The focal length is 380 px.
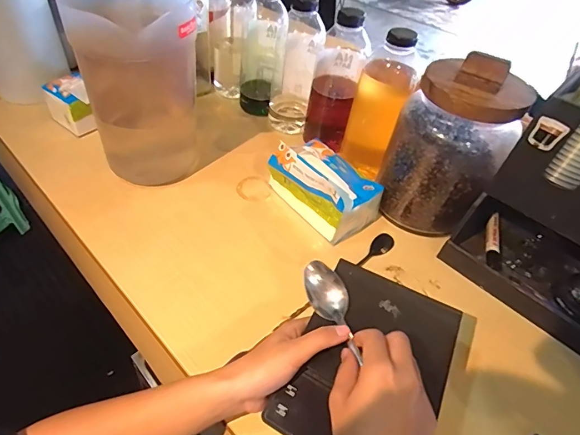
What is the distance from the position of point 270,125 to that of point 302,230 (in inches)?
10.83

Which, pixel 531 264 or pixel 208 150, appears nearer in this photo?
pixel 531 264

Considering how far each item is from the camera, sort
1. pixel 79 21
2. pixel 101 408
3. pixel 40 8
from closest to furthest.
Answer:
1. pixel 101 408
2. pixel 79 21
3. pixel 40 8

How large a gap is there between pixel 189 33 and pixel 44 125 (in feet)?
1.374

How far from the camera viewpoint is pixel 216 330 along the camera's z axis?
0.454m

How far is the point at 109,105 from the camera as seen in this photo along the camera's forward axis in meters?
0.528

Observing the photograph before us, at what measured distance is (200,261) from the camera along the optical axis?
0.518 metres

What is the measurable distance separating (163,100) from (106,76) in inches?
3.20

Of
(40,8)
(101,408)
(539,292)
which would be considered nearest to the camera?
(101,408)

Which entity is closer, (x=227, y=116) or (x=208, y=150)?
(x=208, y=150)

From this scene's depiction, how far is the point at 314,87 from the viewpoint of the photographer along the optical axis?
64.0 centimetres

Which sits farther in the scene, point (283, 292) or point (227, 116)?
point (227, 116)

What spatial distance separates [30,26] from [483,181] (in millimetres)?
794

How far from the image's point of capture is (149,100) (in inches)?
20.67

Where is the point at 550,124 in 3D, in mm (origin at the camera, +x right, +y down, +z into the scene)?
(269, -98, 425)

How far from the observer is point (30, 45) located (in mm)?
678

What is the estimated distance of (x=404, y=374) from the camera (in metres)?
0.297

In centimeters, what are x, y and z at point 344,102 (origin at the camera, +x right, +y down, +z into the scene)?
(9.0, -19.5, 65.2)

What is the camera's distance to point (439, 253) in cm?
55.7

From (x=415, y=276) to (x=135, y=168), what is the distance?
0.455 meters

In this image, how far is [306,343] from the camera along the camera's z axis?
13.74 inches

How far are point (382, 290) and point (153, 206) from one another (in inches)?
13.68

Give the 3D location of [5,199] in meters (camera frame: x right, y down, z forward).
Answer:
(-1.240, -0.076, 1.552)
